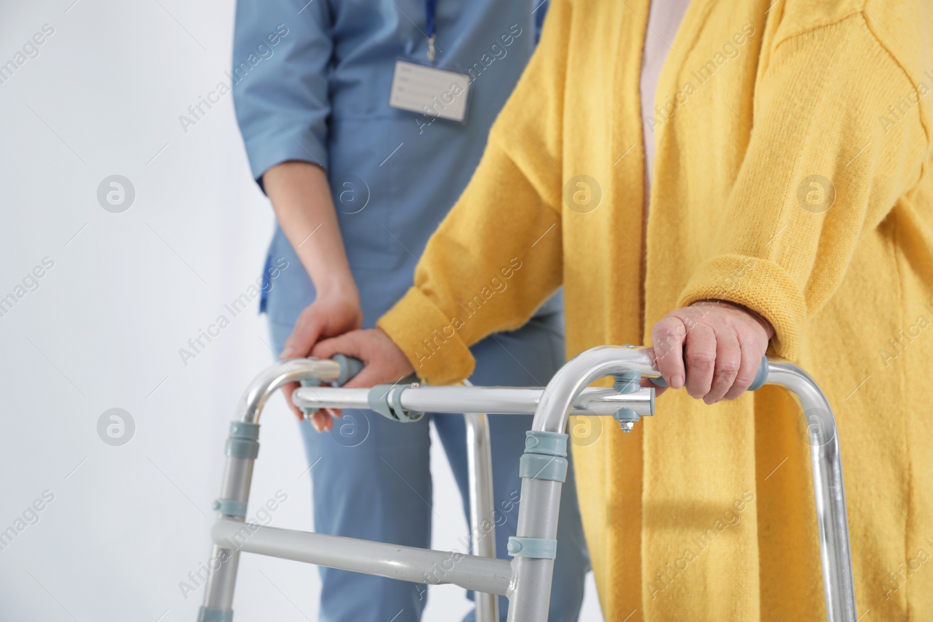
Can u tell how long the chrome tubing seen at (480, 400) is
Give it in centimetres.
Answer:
40.5 cm.
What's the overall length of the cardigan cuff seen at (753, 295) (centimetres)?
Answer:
12.6 cm.
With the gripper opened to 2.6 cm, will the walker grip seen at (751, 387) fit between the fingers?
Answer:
No.
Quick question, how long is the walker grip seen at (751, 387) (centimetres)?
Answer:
11.9 cm.
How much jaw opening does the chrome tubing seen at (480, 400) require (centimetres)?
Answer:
2.5 cm.
